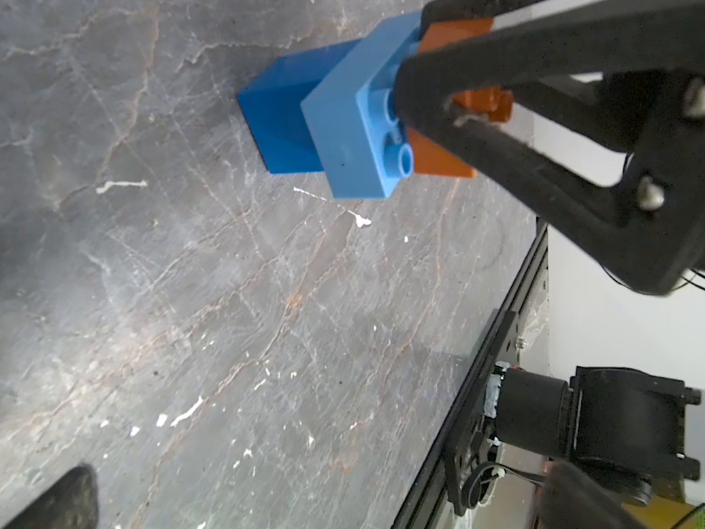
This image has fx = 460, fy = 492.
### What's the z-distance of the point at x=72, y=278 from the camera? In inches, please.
4.5 in

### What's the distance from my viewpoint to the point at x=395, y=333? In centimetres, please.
28.7 cm

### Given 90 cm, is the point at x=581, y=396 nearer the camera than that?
yep

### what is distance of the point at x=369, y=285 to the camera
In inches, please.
9.9 in

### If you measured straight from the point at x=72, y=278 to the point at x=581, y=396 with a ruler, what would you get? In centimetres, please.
39.4 cm

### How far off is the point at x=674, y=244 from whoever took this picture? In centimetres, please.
10.6 cm

